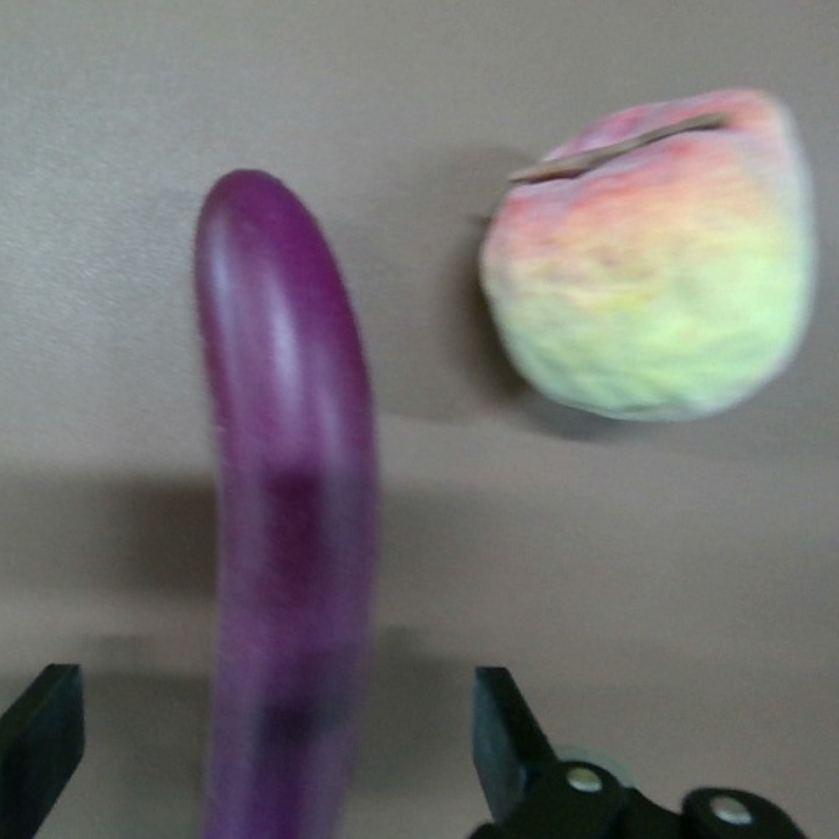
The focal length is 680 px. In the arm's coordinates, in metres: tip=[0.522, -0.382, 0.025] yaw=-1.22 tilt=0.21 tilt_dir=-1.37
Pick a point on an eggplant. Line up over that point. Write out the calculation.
Eggplant: at (291, 577)
Where the gripper would land: (279, 683)
Offset right in the picture ≈ 0.003 m
Offset up in the picture ≈ 0.028 m
Picture right, in the arm's axes = (cos(yaw), sin(yaw)) = (cos(-1.22), sin(-1.22)) = (0.344, -0.939)
Picture up, in the arm's axes = (-sin(yaw), cos(yaw)) = (0.939, 0.344)
Move = offset right · picture right + offset up · picture up = 0.003 · (0.344, -0.939) + 0.028 · (0.939, 0.344) = (0.027, 0.007) m
Goal = tip + move = (0.522, -0.382) + (0.027, 0.007) = (0.549, -0.375) m
Distance to move = √(0.027² + 0.007²) = 0.028 m
Lined up before the move (within 0.02 m)? 0.028 ≥ 0.02, so no
